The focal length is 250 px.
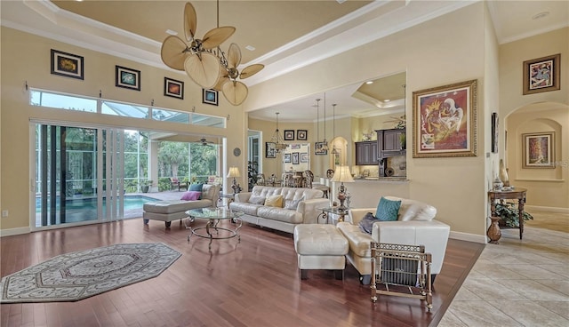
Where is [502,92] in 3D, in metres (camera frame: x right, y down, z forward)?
(5.07, -1.64, 5.80)

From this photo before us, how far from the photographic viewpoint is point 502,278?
2873 millimetres

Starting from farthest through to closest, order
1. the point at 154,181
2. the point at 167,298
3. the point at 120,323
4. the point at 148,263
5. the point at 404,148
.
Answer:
the point at 154,181
the point at 404,148
the point at 148,263
the point at 167,298
the point at 120,323

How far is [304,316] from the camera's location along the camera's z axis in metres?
2.19

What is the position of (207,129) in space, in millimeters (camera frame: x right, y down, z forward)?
(-2363, -1052, 7672)

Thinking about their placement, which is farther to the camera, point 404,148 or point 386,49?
point 404,148

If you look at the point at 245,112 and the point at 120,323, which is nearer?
the point at 120,323

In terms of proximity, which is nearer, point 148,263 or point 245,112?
point 148,263

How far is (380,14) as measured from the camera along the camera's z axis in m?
4.66

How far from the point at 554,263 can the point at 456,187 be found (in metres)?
1.51

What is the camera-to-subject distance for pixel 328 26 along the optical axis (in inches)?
206

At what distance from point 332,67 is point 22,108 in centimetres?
655

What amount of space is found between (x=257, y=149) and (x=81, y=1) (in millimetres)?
7772

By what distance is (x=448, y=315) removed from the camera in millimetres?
2193

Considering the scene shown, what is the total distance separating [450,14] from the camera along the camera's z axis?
4.43 meters

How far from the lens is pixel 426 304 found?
231cm

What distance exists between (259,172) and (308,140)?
266 centimetres

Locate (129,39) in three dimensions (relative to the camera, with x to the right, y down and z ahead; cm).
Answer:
(-352, -281, 566)

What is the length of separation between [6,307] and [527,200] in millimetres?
11091

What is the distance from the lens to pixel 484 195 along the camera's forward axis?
13.6 feet

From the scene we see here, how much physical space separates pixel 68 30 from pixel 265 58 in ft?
13.8

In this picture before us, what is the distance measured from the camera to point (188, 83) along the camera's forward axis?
7.35m

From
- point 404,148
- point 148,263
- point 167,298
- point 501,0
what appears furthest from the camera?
point 404,148
